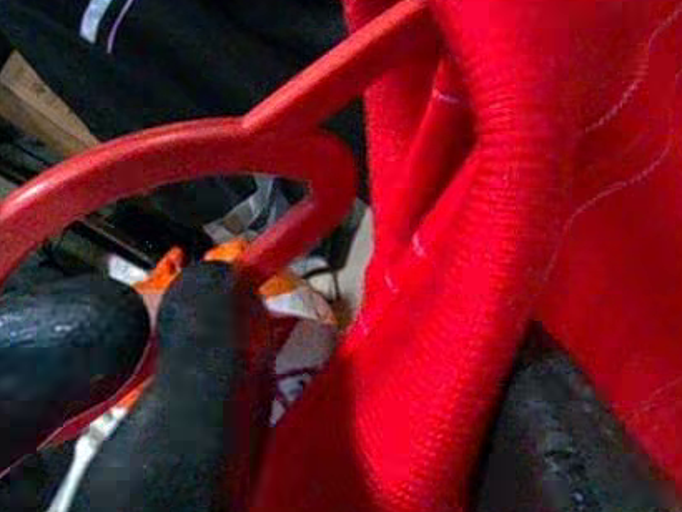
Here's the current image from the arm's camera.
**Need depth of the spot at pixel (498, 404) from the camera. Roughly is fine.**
Roughly 0.07 metres

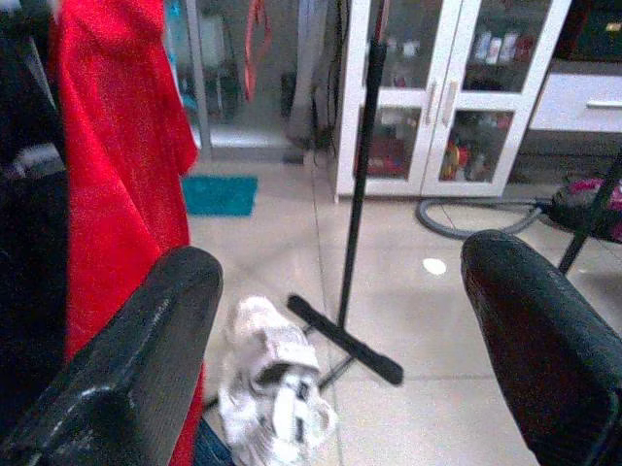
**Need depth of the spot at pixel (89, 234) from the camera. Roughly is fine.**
Roughly 0.26 metres

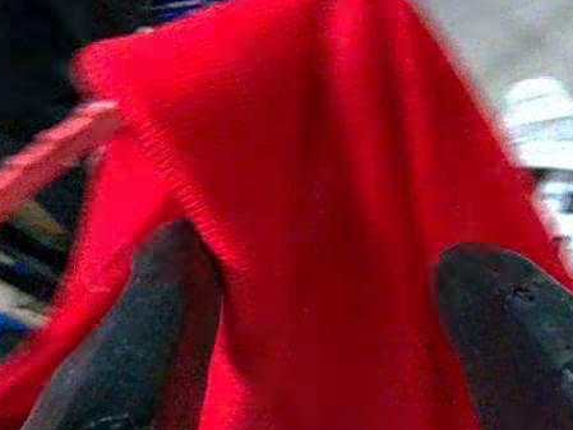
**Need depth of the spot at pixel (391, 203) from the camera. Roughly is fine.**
Roughly 0.11 metres

